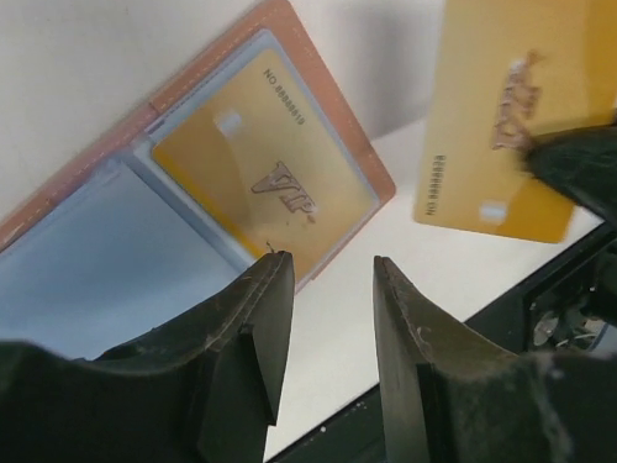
Suppose the gold card near x=254, y=154 got nudged directly toward the tan credit card near x=536, y=52. Would it move to the right or left in the image?
right
Pushing the gold card near x=254, y=154 in a straight line until it touches the tan credit card near x=536, y=52: which way does the gold card near x=254, y=154 travel in the camera's view, left or right?
right
